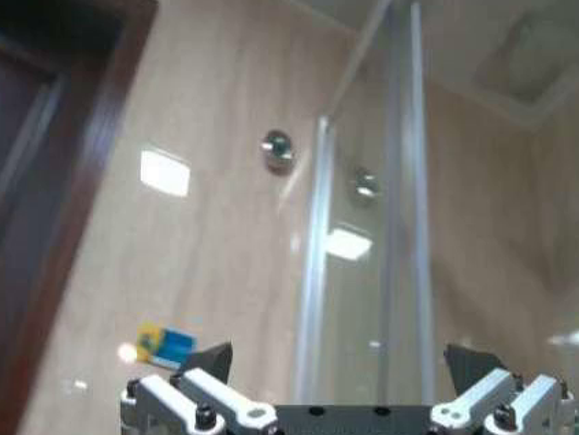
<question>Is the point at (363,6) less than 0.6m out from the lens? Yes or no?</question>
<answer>no</answer>
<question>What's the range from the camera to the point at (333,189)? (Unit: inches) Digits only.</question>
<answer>46.5</answer>
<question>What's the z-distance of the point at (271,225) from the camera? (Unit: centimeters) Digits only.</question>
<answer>116.9</answer>
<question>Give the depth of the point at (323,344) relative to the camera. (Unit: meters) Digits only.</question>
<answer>1.014</answer>
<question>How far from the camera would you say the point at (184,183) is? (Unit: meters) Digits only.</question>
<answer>1.135</answer>
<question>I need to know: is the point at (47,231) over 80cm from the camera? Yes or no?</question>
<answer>yes</answer>
